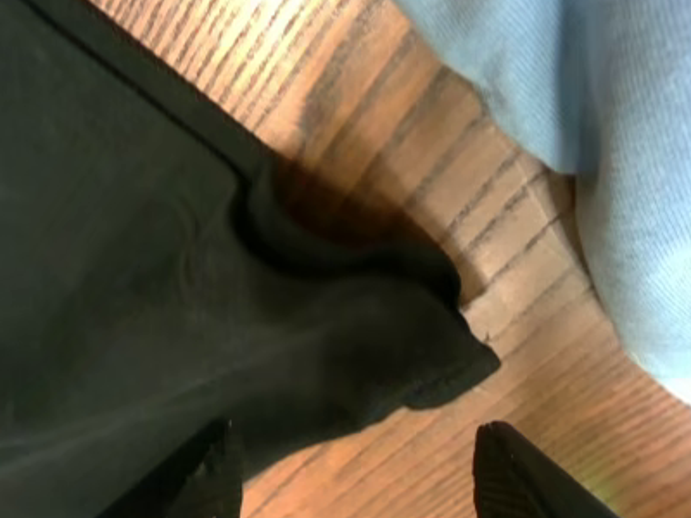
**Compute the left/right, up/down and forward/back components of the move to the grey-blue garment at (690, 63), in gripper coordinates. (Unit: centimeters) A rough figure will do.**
right 5, up 6, forward 1

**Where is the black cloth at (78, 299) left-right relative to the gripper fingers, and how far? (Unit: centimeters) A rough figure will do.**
left 8

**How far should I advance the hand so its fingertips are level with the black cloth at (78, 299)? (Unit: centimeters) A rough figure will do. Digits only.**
6

